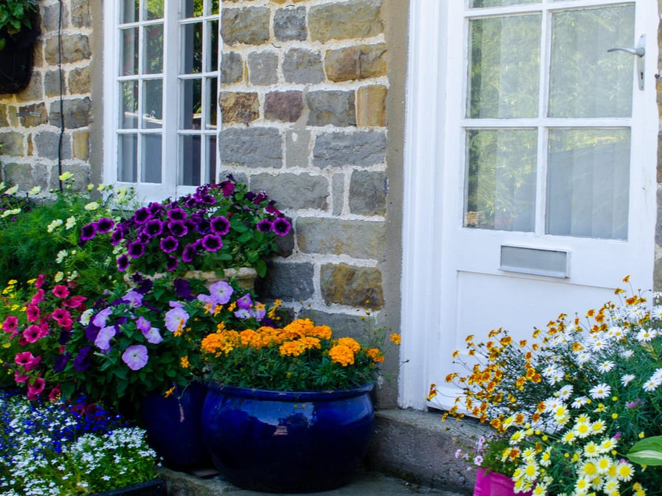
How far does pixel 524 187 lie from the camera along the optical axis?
3796 millimetres

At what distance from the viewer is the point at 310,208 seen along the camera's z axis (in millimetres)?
4381

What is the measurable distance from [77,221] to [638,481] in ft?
10.5

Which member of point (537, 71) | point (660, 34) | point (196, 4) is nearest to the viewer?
point (660, 34)

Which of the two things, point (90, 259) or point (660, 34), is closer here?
point (660, 34)

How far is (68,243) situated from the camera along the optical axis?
16.5 ft

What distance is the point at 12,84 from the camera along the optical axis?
620 centimetres

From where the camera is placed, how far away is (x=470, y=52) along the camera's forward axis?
3966 millimetres

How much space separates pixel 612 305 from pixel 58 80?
3.99 metres

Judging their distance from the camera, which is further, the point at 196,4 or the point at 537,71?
the point at 196,4

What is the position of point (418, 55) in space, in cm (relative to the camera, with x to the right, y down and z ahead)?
(35, -76, 403)

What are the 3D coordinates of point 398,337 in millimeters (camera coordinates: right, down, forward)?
(252, 332, 3769)

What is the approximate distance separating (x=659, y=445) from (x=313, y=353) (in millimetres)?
1715

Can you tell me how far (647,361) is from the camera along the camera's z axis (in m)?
2.76

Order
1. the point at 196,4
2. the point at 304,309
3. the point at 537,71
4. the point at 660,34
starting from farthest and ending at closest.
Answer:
1. the point at 196,4
2. the point at 304,309
3. the point at 537,71
4. the point at 660,34

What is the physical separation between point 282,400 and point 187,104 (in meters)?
2.30

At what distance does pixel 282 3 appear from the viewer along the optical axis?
4.48 metres

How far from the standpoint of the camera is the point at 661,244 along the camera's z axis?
3175mm

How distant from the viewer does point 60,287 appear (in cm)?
447

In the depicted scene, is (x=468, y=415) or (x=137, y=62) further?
(x=137, y=62)

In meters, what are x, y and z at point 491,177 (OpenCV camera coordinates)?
(0.62, -0.27, 3.91)

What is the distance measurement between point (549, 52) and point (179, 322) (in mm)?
1760

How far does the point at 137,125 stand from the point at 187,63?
48 cm
